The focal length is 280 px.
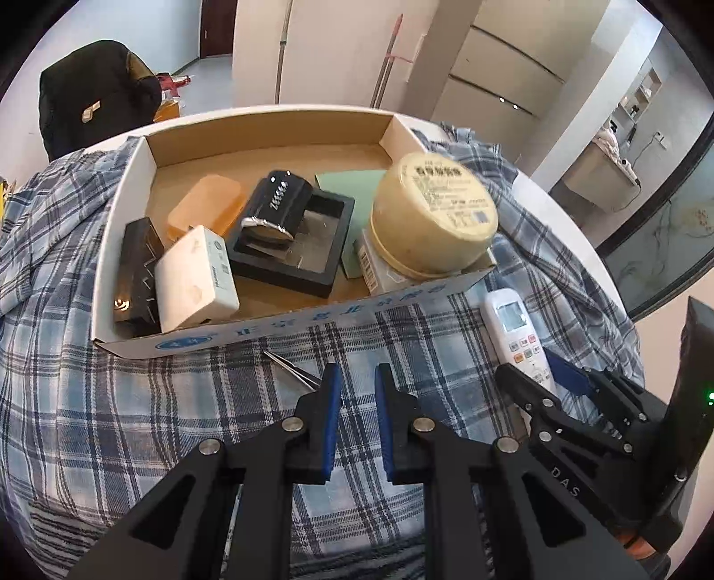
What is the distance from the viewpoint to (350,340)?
16.0 cm

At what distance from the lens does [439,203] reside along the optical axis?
12.6cm

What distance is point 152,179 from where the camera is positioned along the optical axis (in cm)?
17.1

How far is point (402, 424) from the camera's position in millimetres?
80

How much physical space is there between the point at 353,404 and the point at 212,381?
0.079 metres

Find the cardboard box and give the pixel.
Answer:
(286, 330)

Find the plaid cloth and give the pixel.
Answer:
[112,402]

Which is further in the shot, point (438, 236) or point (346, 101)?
point (346, 101)

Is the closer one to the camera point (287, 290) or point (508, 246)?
point (287, 290)

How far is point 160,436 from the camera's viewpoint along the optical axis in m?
0.106

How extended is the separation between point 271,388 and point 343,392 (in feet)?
0.129

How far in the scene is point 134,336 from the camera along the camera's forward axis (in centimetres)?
11.1

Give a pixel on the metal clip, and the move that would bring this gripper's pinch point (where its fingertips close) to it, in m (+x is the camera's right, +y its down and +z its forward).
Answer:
(290, 368), offset (-0.036, 0.002, 0.012)

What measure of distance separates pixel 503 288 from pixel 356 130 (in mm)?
200

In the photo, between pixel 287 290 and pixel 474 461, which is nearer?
pixel 474 461

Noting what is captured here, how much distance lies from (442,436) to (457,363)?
0.348ft

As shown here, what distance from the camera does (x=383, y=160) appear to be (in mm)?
242

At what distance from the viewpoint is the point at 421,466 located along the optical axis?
64 millimetres

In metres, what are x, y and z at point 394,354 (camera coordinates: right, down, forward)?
(0.022, 0.032, 0.162)

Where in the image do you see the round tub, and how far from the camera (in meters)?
(433, 214), 0.121 meters

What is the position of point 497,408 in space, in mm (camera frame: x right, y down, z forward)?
(96, 73, 160)
